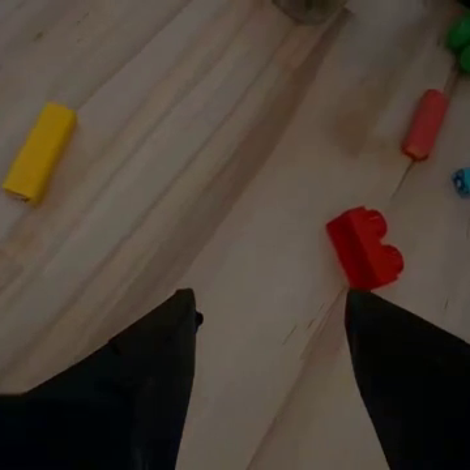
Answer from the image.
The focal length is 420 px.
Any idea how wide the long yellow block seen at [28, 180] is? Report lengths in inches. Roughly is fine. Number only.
1
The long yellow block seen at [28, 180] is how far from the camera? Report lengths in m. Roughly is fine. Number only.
0.29
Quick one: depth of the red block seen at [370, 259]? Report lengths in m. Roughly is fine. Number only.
0.32
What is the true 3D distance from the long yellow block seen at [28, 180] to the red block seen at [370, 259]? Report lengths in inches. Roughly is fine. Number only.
10
